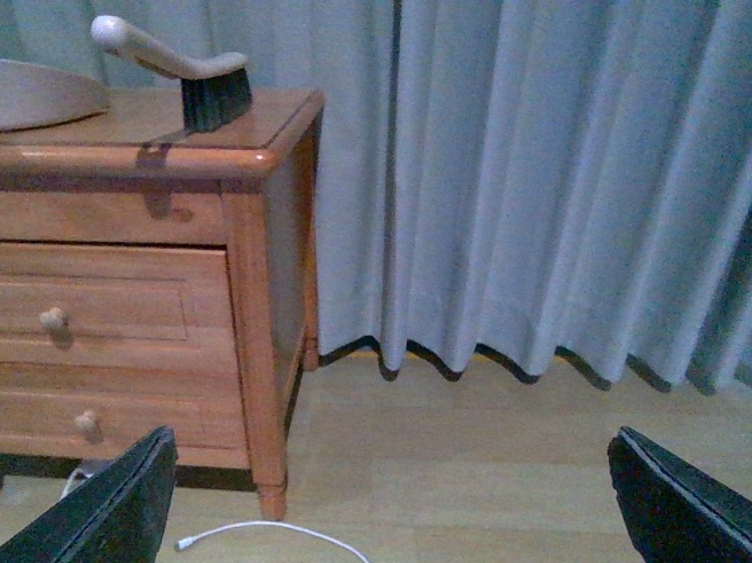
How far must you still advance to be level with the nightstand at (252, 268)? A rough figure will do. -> Approx. 15 inches
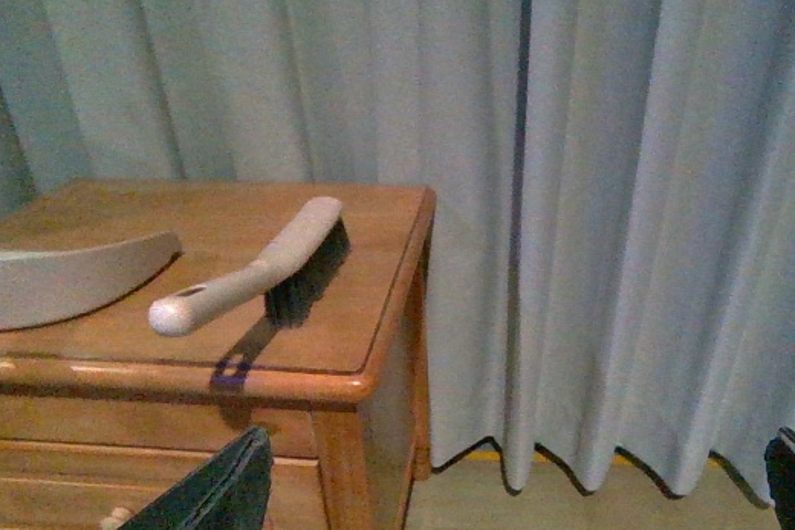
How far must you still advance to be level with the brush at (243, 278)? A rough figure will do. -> Approx. 11 inches
